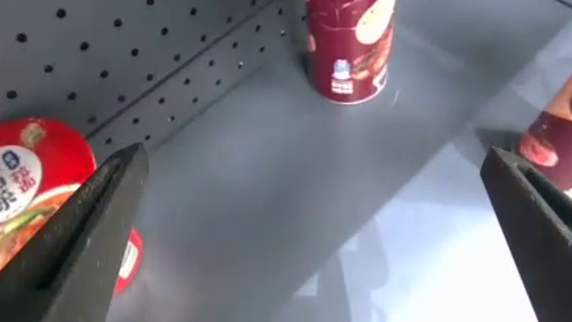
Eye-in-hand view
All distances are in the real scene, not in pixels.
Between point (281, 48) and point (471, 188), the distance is 195 millimeters.
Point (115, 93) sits 296 millimeters from the camera.
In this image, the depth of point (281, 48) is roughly 391 millimeters.
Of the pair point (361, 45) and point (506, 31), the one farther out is point (506, 31).
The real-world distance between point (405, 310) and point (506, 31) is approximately 264 millimeters.
